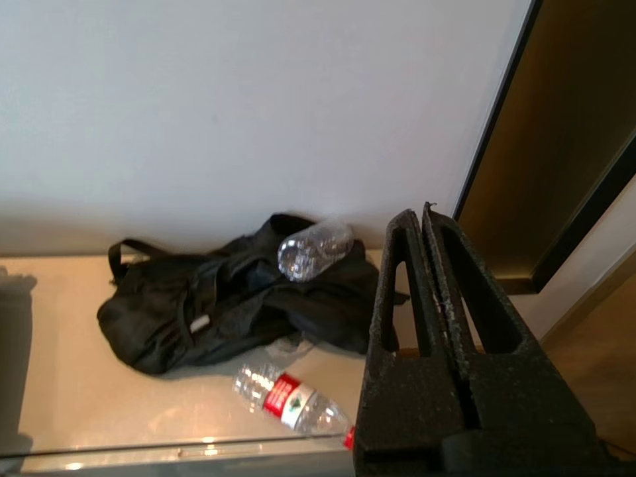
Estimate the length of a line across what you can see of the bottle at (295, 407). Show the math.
Physical span ≈ 6.3 cm
Endpoints: (287, 425), (306, 384)
Span in pixels = √((306 − 287)² + (425 − 384)²) = 45 px
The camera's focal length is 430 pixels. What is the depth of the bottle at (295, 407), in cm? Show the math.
Distance from the camera = focal length × physical span ÷ span in pixels = 430 × 6.3 ÷ 45 = 60.2 cm
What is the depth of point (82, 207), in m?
0.725
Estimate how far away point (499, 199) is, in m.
0.822
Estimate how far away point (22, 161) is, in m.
0.634
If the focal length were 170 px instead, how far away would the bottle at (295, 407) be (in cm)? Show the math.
Distance from the camera = focal length × physical span ÷ span in pixels = 170 × 6.3 ÷ 45 = 23.8 cm
